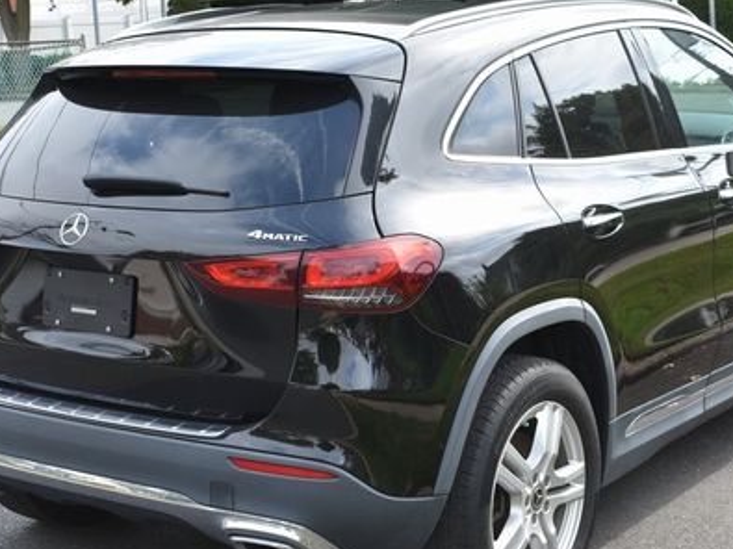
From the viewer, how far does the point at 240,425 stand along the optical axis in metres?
3.74

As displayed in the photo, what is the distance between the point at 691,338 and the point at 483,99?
1232mm

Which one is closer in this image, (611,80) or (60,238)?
(60,238)

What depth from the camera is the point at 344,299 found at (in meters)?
3.64

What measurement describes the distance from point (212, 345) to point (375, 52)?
0.94 meters

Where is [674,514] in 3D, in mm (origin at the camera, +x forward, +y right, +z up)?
(5055, 1067, -833)

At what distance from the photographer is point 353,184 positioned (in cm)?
377

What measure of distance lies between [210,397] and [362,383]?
43 cm

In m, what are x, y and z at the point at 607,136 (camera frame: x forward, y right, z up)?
(4.67, 0.77, 0.44)

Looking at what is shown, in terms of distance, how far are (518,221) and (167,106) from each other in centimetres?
103

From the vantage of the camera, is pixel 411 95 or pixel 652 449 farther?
pixel 652 449

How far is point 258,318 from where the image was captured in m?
3.70

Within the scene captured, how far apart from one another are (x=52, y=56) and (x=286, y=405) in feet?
55.2

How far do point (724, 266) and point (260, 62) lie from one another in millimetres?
1945

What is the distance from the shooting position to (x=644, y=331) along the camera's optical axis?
460 cm

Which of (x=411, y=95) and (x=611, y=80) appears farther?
(x=611, y=80)

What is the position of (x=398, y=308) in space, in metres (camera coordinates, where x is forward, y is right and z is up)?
(3.66, 0.08, -0.09)

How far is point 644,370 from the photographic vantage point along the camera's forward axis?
15.2ft

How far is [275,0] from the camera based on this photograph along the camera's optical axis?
16.2ft

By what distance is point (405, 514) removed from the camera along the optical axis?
371 cm

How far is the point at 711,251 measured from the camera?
498 cm
